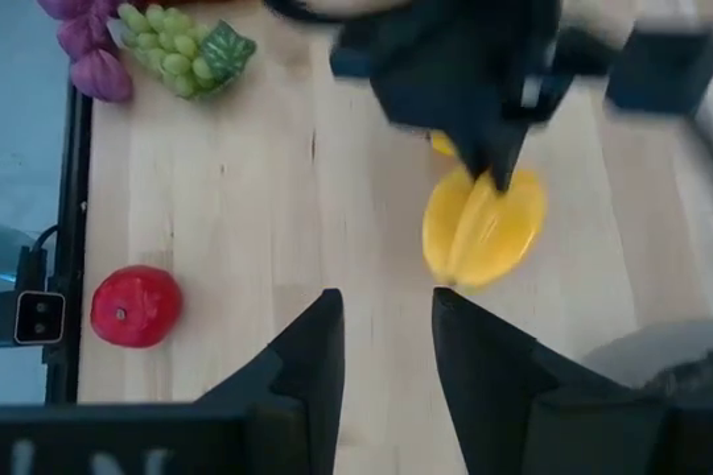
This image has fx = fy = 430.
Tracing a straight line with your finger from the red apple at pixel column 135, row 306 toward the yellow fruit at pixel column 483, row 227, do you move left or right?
right
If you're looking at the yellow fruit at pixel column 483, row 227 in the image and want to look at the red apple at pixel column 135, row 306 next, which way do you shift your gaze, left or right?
left
